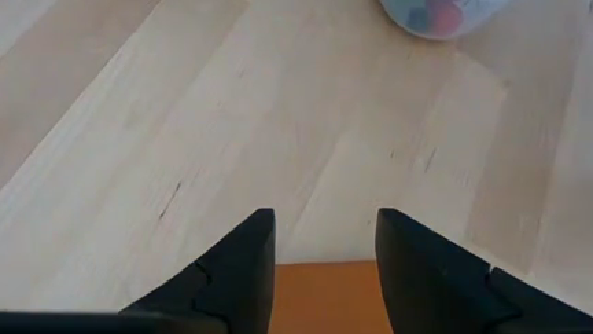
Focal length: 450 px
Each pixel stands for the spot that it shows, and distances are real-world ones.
| direct distance the point at (x=449, y=169)–the point at (x=87, y=298) | 22.8 centimetres |
| the point at (x=464, y=0) z distance from camera | 26.9 centimetres |
| viewer distance to the point at (x=396, y=73) | 31.1 centimetres |
